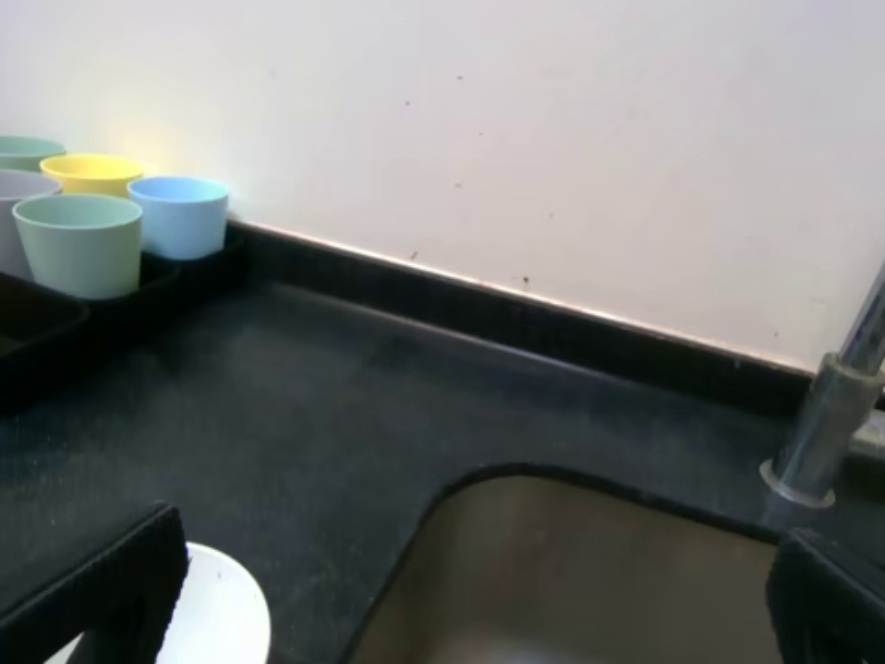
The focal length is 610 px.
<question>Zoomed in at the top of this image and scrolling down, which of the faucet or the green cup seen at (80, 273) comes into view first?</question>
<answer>the green cup</answer>
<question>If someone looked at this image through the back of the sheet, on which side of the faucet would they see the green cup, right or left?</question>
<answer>right</answer>
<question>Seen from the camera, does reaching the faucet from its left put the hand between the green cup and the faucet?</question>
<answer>yes</answer>
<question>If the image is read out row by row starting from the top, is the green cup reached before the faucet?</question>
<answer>yes</answer>
